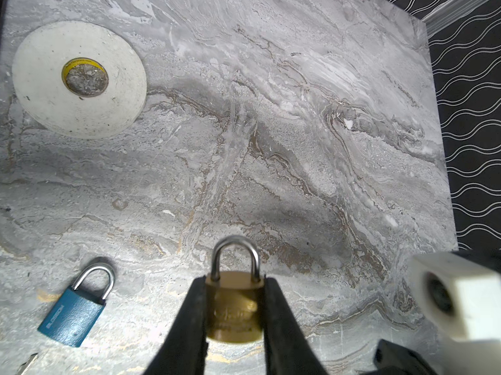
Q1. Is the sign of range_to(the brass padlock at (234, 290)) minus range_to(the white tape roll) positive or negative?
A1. Negative.

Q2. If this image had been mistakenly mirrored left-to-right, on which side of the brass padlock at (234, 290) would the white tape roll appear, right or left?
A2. Right.

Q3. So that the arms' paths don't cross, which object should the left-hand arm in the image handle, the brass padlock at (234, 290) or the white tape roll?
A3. The white tape roll.

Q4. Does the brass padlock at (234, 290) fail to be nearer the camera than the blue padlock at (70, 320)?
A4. No.

